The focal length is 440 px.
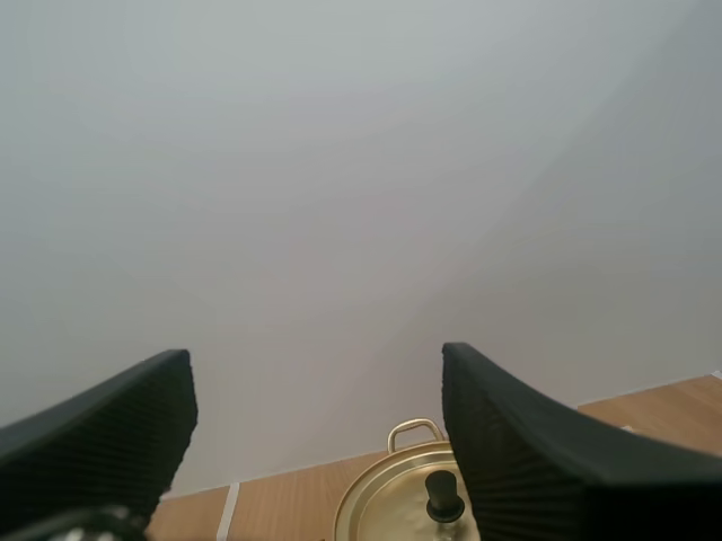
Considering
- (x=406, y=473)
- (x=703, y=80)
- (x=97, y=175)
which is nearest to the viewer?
(x=406, y=473)

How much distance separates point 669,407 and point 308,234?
46.6cm

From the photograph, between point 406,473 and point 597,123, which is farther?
point 597,123

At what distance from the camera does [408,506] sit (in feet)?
1.102

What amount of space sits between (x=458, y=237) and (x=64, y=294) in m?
0.429

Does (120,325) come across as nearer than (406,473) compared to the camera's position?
No

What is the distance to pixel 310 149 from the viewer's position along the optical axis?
458 mm

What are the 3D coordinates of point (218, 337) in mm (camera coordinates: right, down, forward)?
(-168, 76, 488)

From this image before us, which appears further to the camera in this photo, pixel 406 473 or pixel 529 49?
pixel 529 49

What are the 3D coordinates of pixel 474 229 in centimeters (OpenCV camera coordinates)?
(11.9, -4.5, 49.6)

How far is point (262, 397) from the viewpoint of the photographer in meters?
0.507

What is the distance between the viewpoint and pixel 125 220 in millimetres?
450

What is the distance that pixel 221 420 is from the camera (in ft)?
1.663

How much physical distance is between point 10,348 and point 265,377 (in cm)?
27.1

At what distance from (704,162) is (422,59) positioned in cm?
35.7

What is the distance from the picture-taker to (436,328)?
0.513 meters

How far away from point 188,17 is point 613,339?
0.590m

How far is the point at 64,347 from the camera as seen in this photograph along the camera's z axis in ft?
1.550

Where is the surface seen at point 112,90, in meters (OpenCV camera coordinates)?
(-0.249, -0.174, 0.421)

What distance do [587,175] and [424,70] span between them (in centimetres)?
22.0

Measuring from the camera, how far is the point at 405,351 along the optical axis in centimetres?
51.4

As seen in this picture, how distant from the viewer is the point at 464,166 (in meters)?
0.482

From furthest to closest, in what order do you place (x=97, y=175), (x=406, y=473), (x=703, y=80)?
(x=703, y=80)
(x=97, y=175)
(x=406, y=473)
